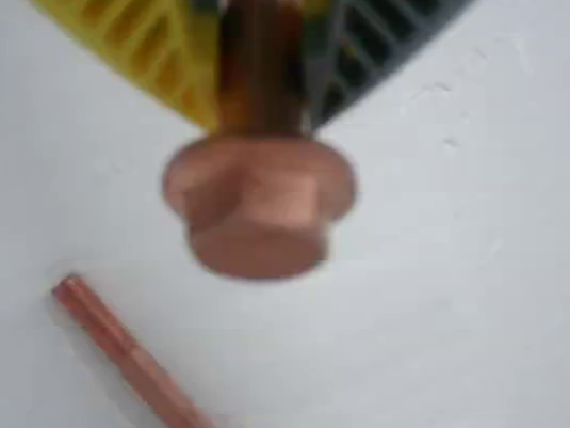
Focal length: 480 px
Depth order question: does the spot at pixel (270, 31) come after the spot at pixel (566, 59) going away from the camera? Return a boolean.
False
Where along the depth axis is the spot at pixel (564, 73), counting from the camera in m? Just the number.
0.259
At what distance from the camera does the spot at pixel (412, 77) appear in m? Just the number.
0.279
